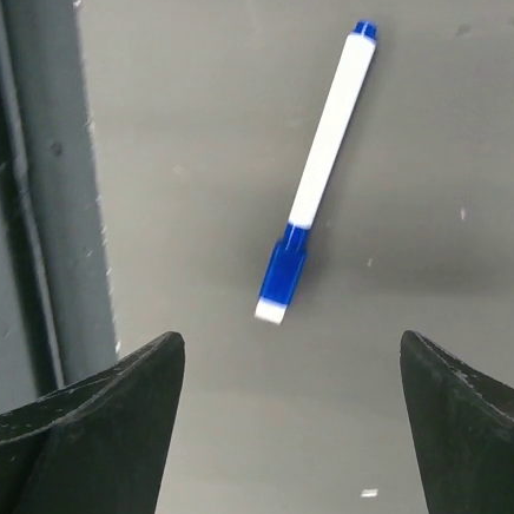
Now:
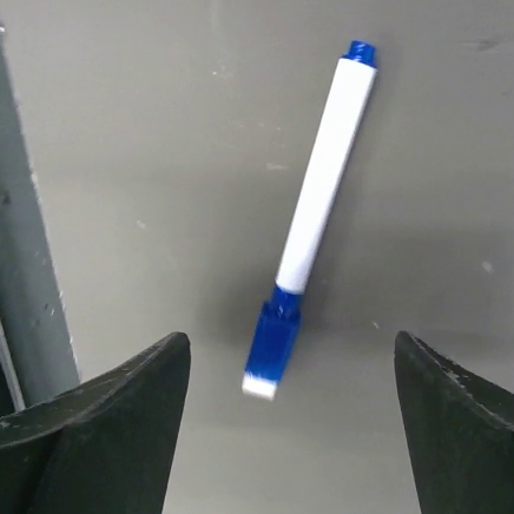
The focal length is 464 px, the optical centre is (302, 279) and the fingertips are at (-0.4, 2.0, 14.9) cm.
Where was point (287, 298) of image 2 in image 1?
[297, 232]
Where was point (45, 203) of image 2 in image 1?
[99, 148]
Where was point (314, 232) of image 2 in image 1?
[321, 179]
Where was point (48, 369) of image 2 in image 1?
[81, 305]
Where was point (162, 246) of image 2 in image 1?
[195, 188]
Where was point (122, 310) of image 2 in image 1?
[155, 245]
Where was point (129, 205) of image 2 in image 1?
[169, 152]
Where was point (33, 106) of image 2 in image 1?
[97, 67]
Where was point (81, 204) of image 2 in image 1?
[129, 151]
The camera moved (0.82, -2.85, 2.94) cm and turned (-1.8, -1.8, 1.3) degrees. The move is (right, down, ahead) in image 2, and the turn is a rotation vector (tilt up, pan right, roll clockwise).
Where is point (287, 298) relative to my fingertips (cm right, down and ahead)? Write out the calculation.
In image 1: (297, 232)
Lens distortion: small
With the camera's turn undone = (297, 232) rotated by (1.8, 1.8, -1.3) degrees = (310, 217)
Disparity in y = 217 - 298 = -81 px
Pixels from centre = 217 - 279 = -62 px
Depth = (focal length × move down - pixels from centre × move ahead) / disparity = (464 × (-2.85) - (-62) × 2.94) / (-81) = (-1322.4 - (-182.28)) / (-81) = -1140.12 / (-81) = 14.1 cm
Right of the camera = (x - centre x) × depth / focal length = (287 - 302) × 14.1 / 464 = -0.5 cm
Down from the camera = (y - centre y) × depth / focal length = (298 - 279) × 14.1 / 464 = 0.6 cm
From the fingertips = (right, down, depth) - fingertips = (-0.5, 0.6, 14.1) - (-0.4, 2.0, 14.9) = (-0.1, -1.4, -0.8) cm
Is that point where the fingertips would close? maybe
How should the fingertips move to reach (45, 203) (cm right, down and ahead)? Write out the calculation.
In image 1: (99, 148)
Lens distortion: small
With the camera's turn undone = (99, 148) rotated by (1.8, 1.8, -1.3) degrees = (111, 138)
Disparity in x = 111 - 45 = 66 px
Pixels from centre = 111 - 302 = -191 px
Depth = (focal length × move right - pixels from centre × move ahead) / disparity = (464 × 0.82 - (-191) × 2.94) / 66 = (380.48 - (-561.54)) / 66 = 942.02 / 66 = 14.3 cm
Right of the camera = (x - centre x) × depth / focal length = (45 - 302) × 14.3 / 464 = -7.9 cm
Down from the camera = (y - centre y) × depth / focal length = (203 - 279) × 14.3 / 464 = -2.3 cm
From the fingertips = (right, down, depth) - fingertips = (-7.9, -2.3, 14.3) - (-0.4, 2.0, 14.9) = (-7.5, -4.3, -0.6) cm
Is that point where the fingertips would close? no
